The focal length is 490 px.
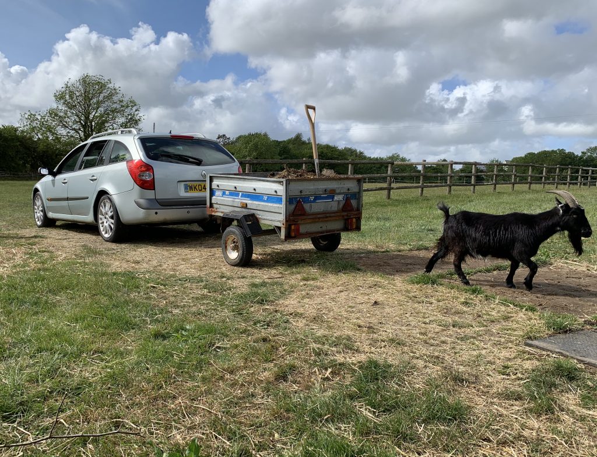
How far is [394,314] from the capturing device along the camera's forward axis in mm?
4223

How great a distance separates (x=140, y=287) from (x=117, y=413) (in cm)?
255

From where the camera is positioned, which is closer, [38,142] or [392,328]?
[392,328]

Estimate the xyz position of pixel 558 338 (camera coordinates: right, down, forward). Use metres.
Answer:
(1.98, 0.84, 3.71)

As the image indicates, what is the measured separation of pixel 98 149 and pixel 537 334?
724 centimetres

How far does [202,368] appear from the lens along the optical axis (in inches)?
119

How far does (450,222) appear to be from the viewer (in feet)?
18.0

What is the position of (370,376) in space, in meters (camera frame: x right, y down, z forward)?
(0.44, 0.90, 2.95)

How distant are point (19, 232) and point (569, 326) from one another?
28.7 ft

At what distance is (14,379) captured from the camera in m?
2.77

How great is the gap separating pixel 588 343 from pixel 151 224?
5.95 meters

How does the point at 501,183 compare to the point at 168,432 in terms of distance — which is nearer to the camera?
the point at 168,432

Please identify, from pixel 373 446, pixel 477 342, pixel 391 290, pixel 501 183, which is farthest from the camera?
pixel 501 183

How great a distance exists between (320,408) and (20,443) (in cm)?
138

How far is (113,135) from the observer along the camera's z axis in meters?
8.02

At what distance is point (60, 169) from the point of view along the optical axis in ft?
29.8

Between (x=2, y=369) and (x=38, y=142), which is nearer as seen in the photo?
(x=2, y=369)

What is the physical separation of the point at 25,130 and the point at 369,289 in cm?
4242

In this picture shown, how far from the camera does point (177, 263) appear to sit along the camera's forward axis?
627 cm

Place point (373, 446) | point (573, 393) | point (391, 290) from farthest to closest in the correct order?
point (391, 290), point (573, 393), point (373, 446)

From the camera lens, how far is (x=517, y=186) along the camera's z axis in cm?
2689

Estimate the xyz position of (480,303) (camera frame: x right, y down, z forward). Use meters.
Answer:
(1.73, 0.71, 4.62)

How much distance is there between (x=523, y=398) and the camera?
2.77 m
